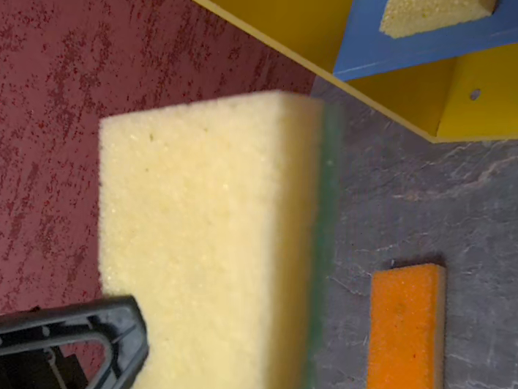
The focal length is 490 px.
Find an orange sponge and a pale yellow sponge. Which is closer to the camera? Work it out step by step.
Orange sponge: pixel (406, 292), depth ~ 44.2 cm
Pale yellow sponge: pixel (211, 173), depth ~ 10.5 cm
Compare the depths: 10.5 < 44.2
Closer to the camera: pale yellow sponge
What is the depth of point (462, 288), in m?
0.419
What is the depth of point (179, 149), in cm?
11.3
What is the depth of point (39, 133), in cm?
58.8
